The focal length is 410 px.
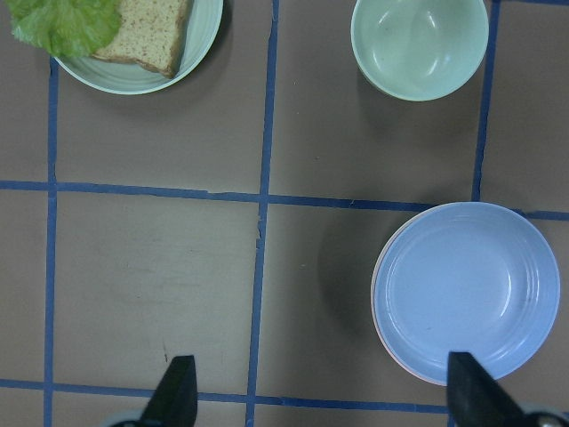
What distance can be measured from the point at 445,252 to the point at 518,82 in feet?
0.686

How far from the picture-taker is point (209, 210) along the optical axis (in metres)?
0.474

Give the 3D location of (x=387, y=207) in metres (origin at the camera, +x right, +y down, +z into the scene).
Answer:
(0.114, -0.006, 0.476)

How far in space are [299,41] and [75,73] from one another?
0.244m

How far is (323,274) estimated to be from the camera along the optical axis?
1.579 feet

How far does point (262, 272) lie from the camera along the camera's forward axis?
1.577 feet

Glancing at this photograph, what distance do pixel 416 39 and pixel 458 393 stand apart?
41.0 cm

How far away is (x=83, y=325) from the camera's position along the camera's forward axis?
48.5cm

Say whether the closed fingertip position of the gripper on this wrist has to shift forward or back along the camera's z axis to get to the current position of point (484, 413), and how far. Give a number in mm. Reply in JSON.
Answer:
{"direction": "back", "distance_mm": 42}

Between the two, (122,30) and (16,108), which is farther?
(16,108)

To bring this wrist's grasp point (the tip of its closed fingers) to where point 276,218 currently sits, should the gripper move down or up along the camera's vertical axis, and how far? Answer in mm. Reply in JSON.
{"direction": "up", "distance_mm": 52}

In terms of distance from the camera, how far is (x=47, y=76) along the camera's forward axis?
0.461 m

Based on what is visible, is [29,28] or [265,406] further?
[265,406]

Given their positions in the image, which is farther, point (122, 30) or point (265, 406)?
point (265, 406)

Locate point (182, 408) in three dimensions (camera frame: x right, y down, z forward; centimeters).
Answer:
(-3.3, 6.2, 12.9)

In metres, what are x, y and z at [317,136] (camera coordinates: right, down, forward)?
(0.033, -0.087, 0.468)

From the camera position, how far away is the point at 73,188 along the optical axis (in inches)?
18.59

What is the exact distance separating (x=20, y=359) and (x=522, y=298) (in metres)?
0.593

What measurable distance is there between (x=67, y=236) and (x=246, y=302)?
0.728 feet

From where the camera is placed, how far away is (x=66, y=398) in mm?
492

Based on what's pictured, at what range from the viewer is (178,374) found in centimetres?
13.2

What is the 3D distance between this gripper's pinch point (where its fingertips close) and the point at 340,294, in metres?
0.329

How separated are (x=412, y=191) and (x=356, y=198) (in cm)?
6.5

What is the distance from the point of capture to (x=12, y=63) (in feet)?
1.510

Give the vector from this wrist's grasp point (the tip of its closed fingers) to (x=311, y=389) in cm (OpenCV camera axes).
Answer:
(1.6, 15.3, 33.1)
